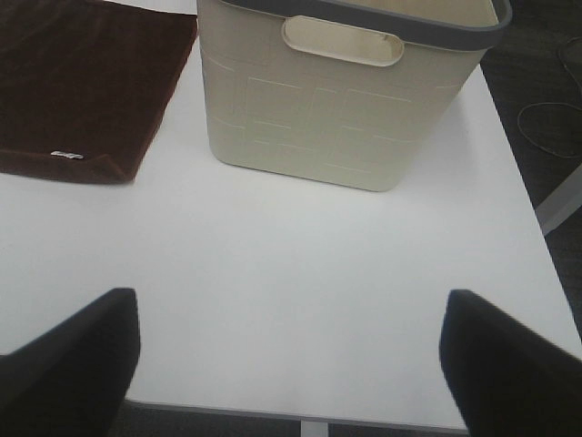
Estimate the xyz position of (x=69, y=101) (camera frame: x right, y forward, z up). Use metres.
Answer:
(-0.252, 0.522, 0.115)

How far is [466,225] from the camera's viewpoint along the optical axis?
0.532m

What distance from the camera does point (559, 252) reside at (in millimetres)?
1491

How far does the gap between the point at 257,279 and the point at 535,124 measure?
5.827ft

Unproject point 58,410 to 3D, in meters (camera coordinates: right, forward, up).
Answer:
(-0.041, 0.081, -0.036)

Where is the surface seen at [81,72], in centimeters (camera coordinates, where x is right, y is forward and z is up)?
(-25.3, 55.3, 15.7)

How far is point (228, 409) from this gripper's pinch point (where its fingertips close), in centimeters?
27.6

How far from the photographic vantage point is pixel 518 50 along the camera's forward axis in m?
2.232

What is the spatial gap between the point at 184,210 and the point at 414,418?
0.945ft

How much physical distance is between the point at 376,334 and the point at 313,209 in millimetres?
151

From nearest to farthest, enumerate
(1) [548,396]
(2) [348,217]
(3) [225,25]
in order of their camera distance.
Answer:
(1) [548,396]
(3) [225,25]
(2) [348,217]

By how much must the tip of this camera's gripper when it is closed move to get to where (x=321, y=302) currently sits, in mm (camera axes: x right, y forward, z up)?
(29, 313, -64)

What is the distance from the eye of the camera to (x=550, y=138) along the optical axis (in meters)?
1.797

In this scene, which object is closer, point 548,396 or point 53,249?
point 548,396

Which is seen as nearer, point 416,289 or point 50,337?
point 50,337

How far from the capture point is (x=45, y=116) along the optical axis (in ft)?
1.644

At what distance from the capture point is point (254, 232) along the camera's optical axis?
472mm

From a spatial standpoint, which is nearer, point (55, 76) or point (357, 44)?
point (357, 44)

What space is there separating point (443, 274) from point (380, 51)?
241 mm

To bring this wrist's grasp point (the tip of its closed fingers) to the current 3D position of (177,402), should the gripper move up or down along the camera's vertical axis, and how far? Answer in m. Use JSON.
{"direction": "down", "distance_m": 0.124}

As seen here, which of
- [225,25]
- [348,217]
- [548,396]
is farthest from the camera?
[348,217]

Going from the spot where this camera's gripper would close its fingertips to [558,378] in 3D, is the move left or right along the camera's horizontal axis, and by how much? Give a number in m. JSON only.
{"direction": "right", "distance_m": 0.045}

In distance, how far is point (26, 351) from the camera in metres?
0.084

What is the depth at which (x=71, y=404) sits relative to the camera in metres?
0.086

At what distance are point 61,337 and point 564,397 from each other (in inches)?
3.52

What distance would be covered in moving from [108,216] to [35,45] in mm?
273

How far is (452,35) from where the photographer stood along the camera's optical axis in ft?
1.112
